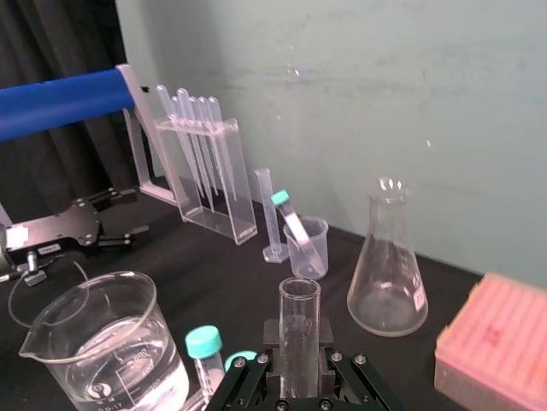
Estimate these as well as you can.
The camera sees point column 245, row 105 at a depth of 97.1 cm.
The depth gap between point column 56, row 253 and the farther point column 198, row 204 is 25.3 cm.
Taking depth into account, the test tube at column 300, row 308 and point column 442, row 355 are 18.6 cm apart.
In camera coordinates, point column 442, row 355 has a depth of 26.3 cm.
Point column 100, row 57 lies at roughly 84.5 cm from the camera.
